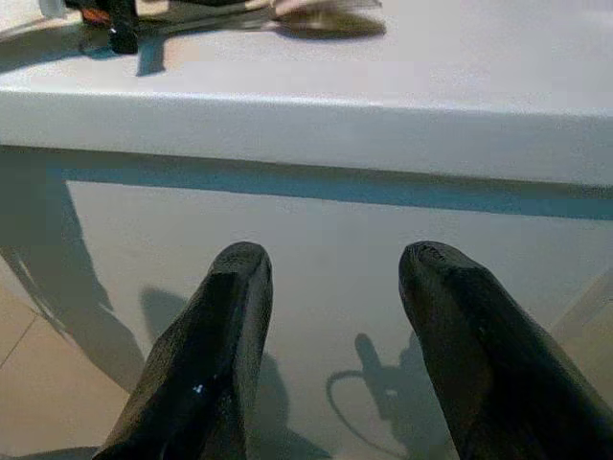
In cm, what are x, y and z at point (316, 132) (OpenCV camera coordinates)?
(0.5, -4.0, 17.0)

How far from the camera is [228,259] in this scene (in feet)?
0.289

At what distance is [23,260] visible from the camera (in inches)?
13.52

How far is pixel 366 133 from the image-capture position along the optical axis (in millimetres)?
165

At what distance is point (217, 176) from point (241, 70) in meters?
0.058

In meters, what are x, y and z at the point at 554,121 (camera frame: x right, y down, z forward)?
(0.095, -0.039, 0.146)

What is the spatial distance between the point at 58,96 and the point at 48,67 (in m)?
0.030

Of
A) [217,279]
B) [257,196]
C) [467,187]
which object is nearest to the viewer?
[217,279]

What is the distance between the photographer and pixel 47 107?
19.0 cm

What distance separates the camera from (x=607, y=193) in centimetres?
17.0

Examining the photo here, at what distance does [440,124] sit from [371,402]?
35.6 centimetres

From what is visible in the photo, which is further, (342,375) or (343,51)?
(342,375)

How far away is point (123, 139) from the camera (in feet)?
0.635

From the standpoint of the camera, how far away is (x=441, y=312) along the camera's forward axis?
7.9 cm

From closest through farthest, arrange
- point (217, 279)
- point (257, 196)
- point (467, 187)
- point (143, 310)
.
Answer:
point (217, 279) < point (467, 187) < point (257, 196) < point (143, 310)

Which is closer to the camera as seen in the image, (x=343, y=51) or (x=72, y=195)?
(x=343, y=51)

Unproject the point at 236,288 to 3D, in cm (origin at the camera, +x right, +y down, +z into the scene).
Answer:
(-1.3, 1.2, 7.5)

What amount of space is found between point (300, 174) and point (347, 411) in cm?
36.9

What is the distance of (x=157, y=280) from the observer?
1.048 ft

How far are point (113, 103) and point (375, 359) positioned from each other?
0.285m

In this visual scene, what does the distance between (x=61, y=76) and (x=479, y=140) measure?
20.1cm

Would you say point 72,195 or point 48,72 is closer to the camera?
point 48,72

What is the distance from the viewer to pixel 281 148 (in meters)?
0.178
